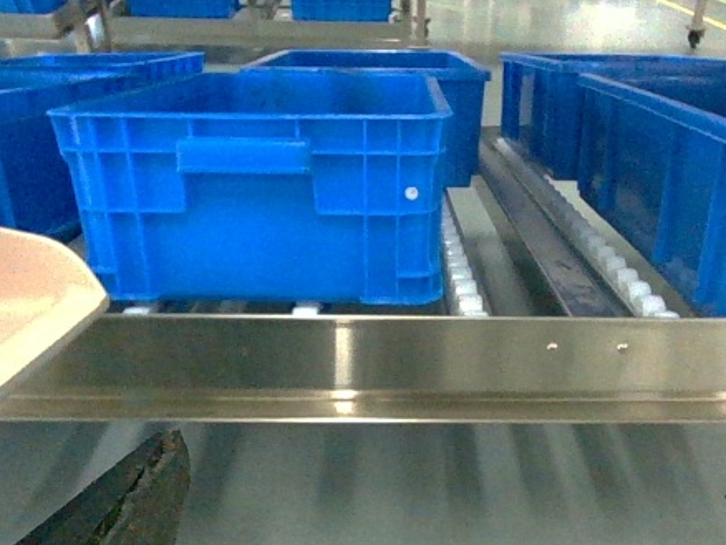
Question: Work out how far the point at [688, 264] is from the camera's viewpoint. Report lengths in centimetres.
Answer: Maybe 59.2 cm.

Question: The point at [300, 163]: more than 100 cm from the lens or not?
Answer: no

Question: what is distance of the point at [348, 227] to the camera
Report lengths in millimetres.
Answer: Looks like 548 mm.

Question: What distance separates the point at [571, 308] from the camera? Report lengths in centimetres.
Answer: The depth is 53.2 cm.

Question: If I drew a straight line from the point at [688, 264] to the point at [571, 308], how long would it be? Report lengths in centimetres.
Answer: About 14.7 cm apart.

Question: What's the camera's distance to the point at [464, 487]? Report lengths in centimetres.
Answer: Close to 84.0 cm.

